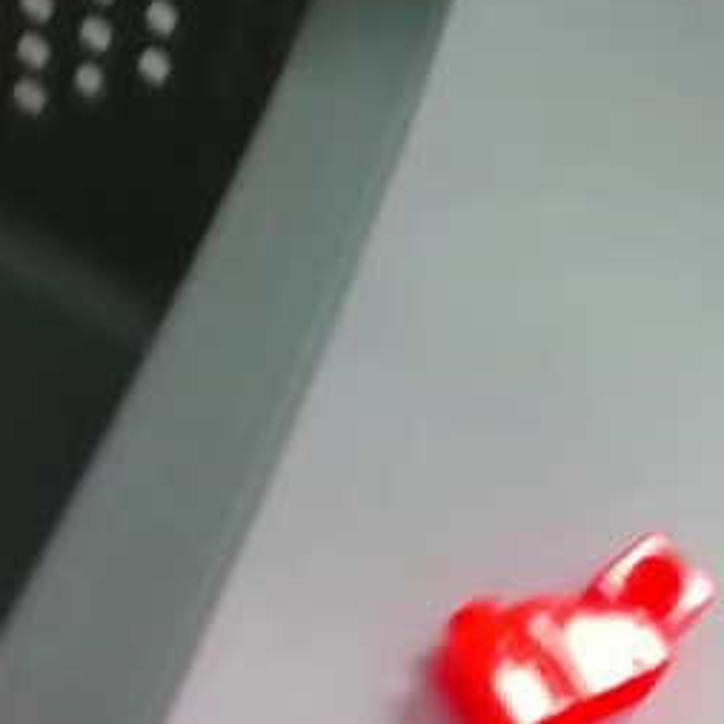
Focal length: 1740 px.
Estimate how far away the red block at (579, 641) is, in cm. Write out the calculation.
True size ≈ 2.0 cm
Opposite edges: (558, 596), (613, 713)
Apparent size = sqrt((613 - 558)^2 + (713 - 596)^2) = 129 px
Depth = focal length * true size / apparent size = 1740 * 2.0 / 129 = 27.0 cm
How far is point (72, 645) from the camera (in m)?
0.104
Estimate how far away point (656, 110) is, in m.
0.374
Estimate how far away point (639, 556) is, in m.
0.296
